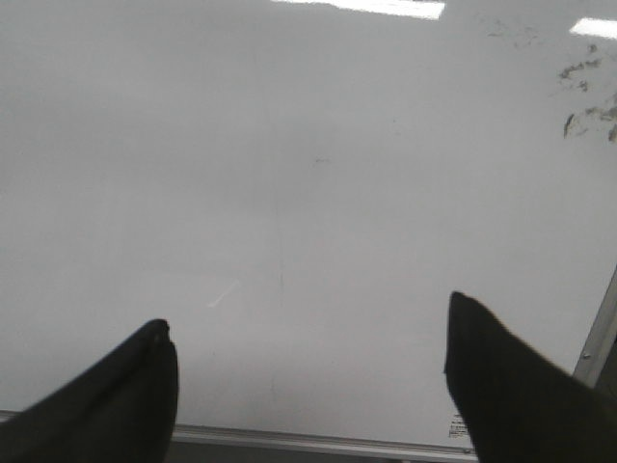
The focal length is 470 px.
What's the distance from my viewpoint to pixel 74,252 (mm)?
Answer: Around 347 mm
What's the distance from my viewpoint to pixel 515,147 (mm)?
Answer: Around 310 mm
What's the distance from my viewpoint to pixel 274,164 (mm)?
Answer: Around 318 mm
